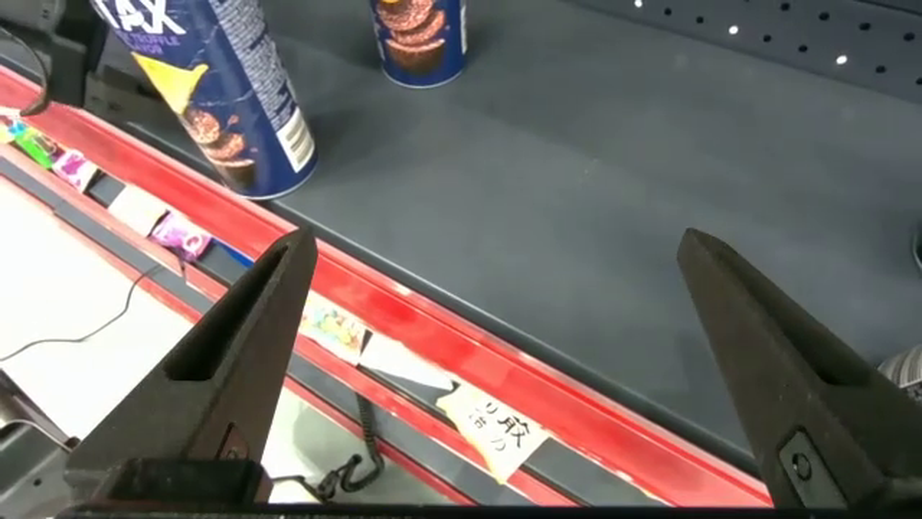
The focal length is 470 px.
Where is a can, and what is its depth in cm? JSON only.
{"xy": [199, 43], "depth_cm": 20.0}
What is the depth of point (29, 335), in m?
1.326
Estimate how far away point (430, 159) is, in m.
0.309
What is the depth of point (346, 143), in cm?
32.1
